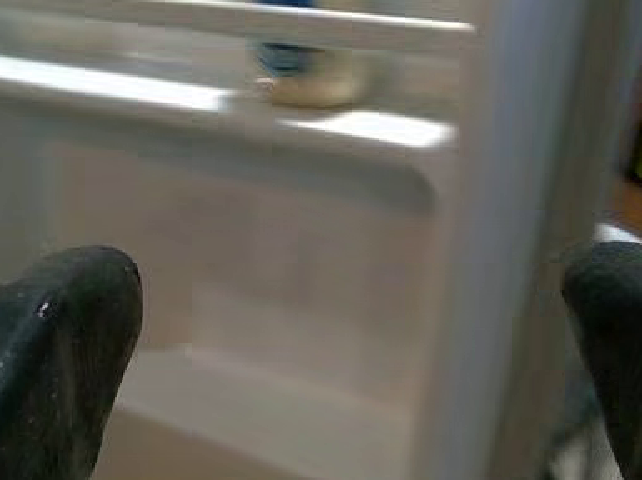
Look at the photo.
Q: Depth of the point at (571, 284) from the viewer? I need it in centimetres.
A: 9.9 centimetres
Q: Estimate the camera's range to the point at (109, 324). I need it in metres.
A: 0.088 metres
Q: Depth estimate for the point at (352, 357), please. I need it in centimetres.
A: 40.5 centimetres
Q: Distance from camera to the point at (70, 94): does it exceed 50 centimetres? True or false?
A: False
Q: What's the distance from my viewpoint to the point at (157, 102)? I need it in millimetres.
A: 326 millimetres
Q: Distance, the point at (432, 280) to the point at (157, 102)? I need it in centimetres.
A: 15.7 centimetres
